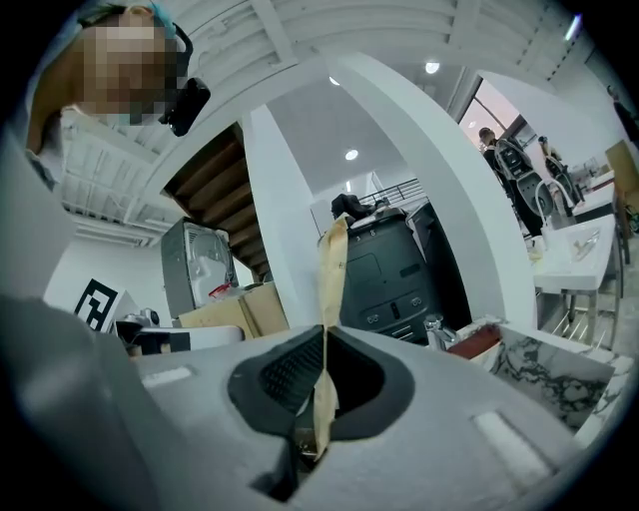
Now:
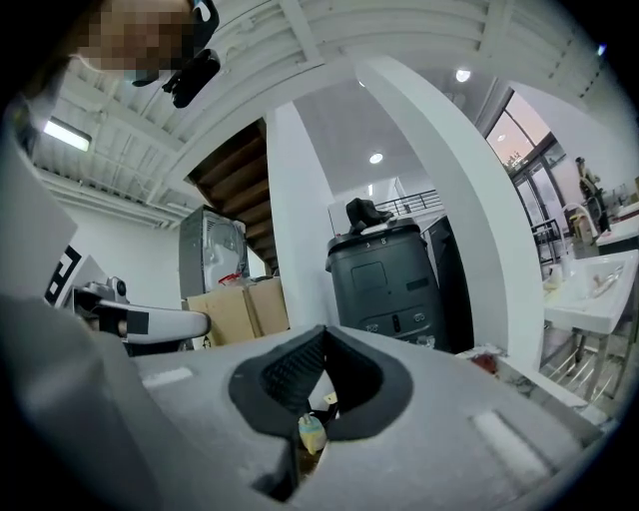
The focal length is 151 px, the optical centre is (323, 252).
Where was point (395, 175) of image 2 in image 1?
[371, 169]
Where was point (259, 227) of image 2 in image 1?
[242, 234]
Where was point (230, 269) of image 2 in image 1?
[218, 281]
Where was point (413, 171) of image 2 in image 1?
[388, 164]
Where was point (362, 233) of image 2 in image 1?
[352, 226]
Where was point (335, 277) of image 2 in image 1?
hidden
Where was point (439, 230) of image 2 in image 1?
[423, 217]
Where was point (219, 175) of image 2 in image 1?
[196, 184]
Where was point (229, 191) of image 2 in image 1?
[207, 200]
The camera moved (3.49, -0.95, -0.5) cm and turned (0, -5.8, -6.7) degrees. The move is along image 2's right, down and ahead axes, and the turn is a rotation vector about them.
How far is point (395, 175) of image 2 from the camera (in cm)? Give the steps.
Same point in image 1: (371, 169)
Lens distortion: too large to triangulate
Depth ≈ 576.5 cm
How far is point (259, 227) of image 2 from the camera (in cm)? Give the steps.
Same point in image 1: (242, 234)
Lens distortion: small
Corrected for the turn = (242, 234) rotated by (0, 5.8, 6.7) degrees = (263, 227)
Parallax in x = 263 - 259 = 4 px, too small to triangulate
Depth ≈ 229.1 cm
